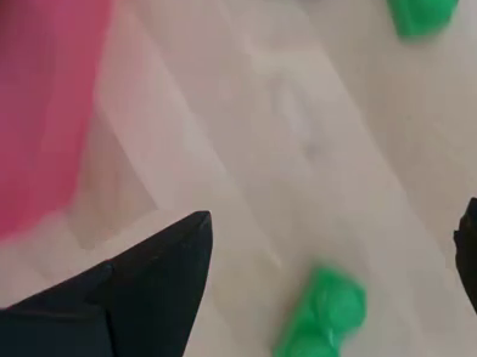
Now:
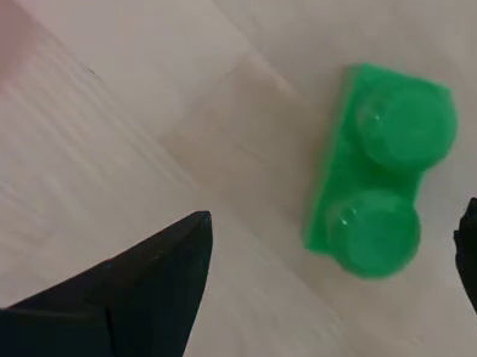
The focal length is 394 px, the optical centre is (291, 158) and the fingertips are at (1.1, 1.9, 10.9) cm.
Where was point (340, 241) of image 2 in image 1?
out of view
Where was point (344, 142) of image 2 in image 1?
[309, 312]
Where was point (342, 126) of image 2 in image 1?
[309, 301]
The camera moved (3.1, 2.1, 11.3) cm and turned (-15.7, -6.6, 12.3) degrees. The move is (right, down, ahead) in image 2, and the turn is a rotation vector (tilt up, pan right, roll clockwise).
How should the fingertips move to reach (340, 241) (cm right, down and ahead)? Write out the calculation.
In image 1: out of view, so can't triangulate
Depth by eye: about 11.1 cm
Right of the camera = (x - centre x) * depth / focal length = (340 - 291) * 11.1 / 394 = 1.4 cm
Down from the camera = (y - centre y) * depth / focal length = (241 - 158) * 11.1 / 394 = 2.3 cm
From the fingertips = (right, down, depth) - fingertips = (1.4, 2.3, 11.1) - (1.1, 1.9, 10.9) = (0.3, 0.4, 0.2) cm
Is that point where the fingertips would close? yes
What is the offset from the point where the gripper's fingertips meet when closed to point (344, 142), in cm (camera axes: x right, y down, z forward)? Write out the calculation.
In image 1: (309, 312)
Lens distortion: small
With the camera's turn undone = (309, 312) rotated by (15.7, 6.6, -12.3) degrees = (372, 187)
Shift in y = 187 - 142 = 45 px
Pixels from centre = 187 - 158 = 29 px
Depth = (focal length * move down - pixels from centre * move ahead) / shift = (394 * 2.1 - 29 * 11.3) / 45 = (827.4 - 327.7) / 45 = 499.7 / 45 = 11.1 cm
Right of the camera = (x - centre x) * depth / focal length = (344 - 291) * 11.1 / 394 = 1.5 cm
Down from the camera = (y - centre y) * depth / focal length = (142 - 158) * 11.1 / 394 = -0.5 cm
From the fingertips = (right, down, depth) - fingertips = (1.5, -0.5, 11.1) - (1.1, 1.9, 10.9) = (0.4, -2.4, 0.2) cm
Is that point where the fingertips would close? no
